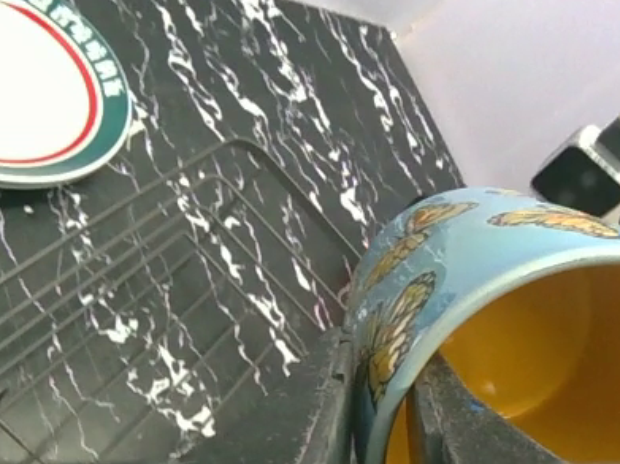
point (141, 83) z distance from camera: 618mm
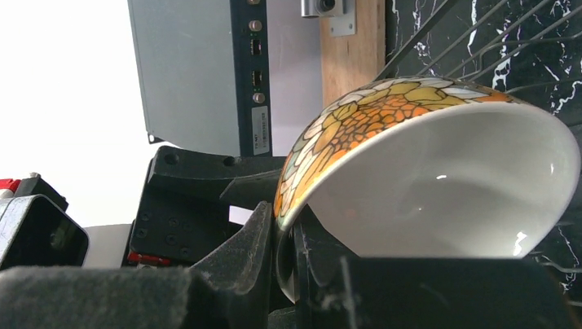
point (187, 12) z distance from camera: 378mm
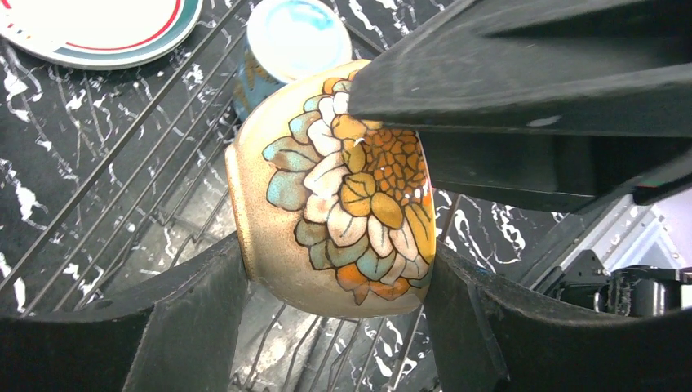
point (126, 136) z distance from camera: 310mm
